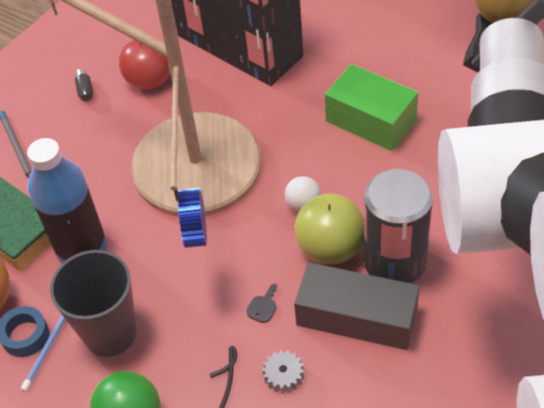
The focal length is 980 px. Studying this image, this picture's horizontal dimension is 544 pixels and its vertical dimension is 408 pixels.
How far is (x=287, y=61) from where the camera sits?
1210mm

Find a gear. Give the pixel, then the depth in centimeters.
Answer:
[281,377], 95.2 centimeters

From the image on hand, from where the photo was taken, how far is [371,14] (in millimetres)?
1274

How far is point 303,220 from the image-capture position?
1.01 meters

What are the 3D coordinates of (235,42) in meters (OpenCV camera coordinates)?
(-0.044, -0.197, 1.191)

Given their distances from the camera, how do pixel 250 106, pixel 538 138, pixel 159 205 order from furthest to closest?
pixel 250 106 > pixel 159 205 > pixel 538 138

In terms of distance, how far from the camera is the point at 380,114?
110.3 centimetres

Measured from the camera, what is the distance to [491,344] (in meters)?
0.97

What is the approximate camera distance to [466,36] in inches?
48.76

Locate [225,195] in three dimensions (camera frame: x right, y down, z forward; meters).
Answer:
(-0.052, -0.010, 1.093)

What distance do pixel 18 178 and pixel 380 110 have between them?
42.9 cm

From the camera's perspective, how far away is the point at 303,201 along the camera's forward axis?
106.1 centimetres

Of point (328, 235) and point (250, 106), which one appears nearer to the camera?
point (328, 235)

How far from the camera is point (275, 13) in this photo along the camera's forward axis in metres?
1.13

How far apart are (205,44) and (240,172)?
0.22 m

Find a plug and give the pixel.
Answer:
(83, 85)

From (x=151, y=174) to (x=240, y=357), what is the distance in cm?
25.4

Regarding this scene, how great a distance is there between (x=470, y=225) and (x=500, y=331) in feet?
0.86

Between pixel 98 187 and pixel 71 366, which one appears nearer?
pixel 71 366
